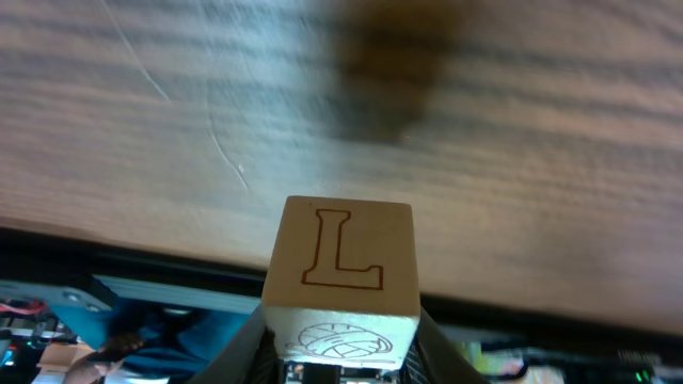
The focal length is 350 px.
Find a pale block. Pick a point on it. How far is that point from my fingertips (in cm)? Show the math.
Where the fingertips would meet: at (337, 317), depth ≈ 9.5 cm
Pale block: at (339, 298), depth ≈ 7.0 cm
Ahead = object depth - fingertip depth = 7.0 - 9.5 = -2.5 cm
Right of the fingertips ≈ 0.1 cm
Down from the fingertips ≈ -1.3 cm
Distance = √(ahead² + right² + down²) = √((-2.5)² + 0.1² + (-1.3)²) = 2.8 cm
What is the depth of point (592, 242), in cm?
15.0
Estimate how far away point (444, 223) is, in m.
0.15
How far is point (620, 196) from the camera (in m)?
0.12
